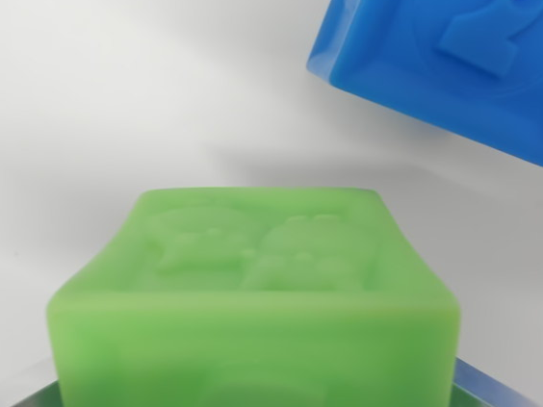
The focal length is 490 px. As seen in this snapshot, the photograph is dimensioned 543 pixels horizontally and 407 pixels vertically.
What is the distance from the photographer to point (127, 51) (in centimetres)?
14.7

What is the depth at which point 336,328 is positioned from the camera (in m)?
0.069

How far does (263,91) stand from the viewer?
0.151 m

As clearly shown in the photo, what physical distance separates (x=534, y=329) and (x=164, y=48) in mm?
158

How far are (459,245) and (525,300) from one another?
0.032 m

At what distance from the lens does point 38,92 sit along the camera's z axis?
150 mm

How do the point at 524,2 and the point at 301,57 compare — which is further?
the point at 301,57

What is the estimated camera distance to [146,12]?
144 mm

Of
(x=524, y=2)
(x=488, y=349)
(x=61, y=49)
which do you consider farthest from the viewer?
(x=488, y=349)

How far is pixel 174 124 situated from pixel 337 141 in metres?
0.052

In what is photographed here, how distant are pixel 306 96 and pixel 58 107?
0.077 m

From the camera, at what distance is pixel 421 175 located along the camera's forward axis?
0.522ft

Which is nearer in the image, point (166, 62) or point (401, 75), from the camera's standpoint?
point (401, 75)

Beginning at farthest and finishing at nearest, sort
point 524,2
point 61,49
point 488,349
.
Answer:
point 488,349 → point 61,49 → point 524,2

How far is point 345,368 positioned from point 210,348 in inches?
0.77

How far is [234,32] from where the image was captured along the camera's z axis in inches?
5.72

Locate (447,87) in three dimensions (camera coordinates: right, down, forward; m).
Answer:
(0.037, -0.024, 0.102)

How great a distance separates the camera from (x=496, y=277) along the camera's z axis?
0.557ft

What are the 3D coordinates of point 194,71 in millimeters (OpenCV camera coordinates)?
(-23, -40, 149)

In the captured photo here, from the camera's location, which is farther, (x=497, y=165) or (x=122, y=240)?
(x=497, y=165)

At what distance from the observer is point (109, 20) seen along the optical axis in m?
0.144

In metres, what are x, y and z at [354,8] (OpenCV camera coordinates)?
(0.017, -0.040, 0.099)

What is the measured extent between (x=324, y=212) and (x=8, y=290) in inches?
5.03
